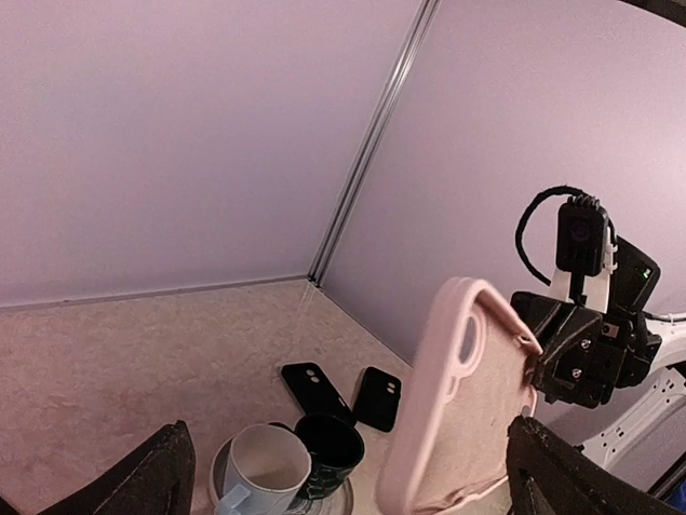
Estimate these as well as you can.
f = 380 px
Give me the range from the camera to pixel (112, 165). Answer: ~52.4 cm
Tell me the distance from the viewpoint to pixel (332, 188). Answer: ~93.7 cm
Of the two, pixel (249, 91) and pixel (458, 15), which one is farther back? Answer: pixel (458, 15)
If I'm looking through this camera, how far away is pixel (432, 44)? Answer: ~81.2 cm
